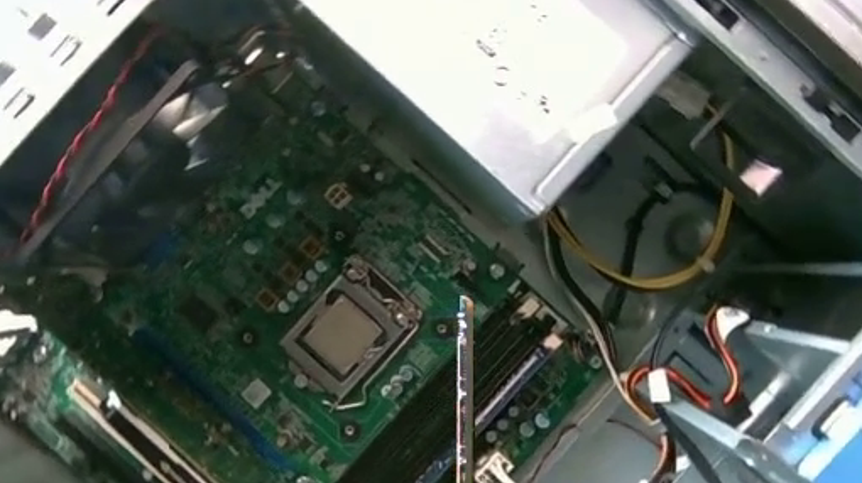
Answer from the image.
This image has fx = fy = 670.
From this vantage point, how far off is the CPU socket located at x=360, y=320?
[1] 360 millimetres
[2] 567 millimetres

1

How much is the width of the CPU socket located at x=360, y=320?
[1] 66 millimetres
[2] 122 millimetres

1

